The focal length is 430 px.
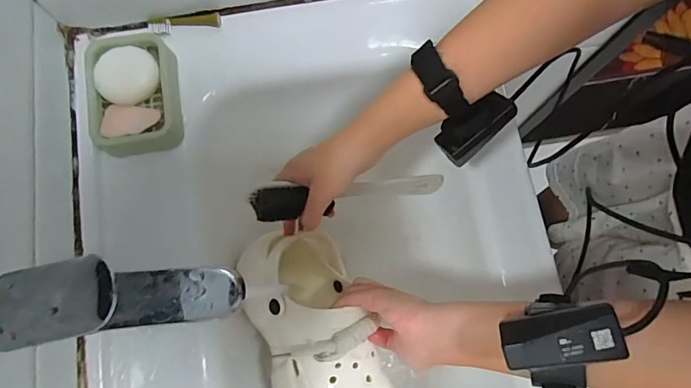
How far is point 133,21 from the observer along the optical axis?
48.2 cm

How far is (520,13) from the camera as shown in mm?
310

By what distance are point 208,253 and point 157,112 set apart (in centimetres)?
15.9

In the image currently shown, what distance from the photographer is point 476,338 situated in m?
0.321

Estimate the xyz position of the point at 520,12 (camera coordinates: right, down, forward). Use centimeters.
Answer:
(12.7, -13.1, 31.0)

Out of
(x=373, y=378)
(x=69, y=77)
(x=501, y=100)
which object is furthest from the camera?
(x=69, y=77)

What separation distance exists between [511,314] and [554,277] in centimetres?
14.5

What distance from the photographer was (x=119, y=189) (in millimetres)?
448

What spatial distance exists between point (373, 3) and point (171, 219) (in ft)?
1.118

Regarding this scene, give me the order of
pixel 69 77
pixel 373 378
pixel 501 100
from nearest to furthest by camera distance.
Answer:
pixel 501 100, pixel 373 378, pixel 69 77

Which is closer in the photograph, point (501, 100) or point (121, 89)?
point (501, 100)

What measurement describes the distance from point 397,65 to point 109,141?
321 millimetres

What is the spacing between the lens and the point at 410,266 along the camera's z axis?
1.779ft

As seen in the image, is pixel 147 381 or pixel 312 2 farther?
pixel 312 2

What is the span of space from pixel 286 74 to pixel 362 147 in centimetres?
18.2

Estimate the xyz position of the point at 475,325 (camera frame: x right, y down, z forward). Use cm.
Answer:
(9.9, 10.1, 32.6)

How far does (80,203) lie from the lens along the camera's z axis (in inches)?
17.13

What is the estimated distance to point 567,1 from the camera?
29.6 centimetres

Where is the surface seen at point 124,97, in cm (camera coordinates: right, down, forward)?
(-22.9, -10.0, 44.2)

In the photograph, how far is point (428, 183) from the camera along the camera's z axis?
1.621ft

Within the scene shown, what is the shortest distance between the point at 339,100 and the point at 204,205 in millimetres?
198

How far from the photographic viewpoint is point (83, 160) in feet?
1.450

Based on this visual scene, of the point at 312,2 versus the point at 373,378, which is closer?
the point at 373,378
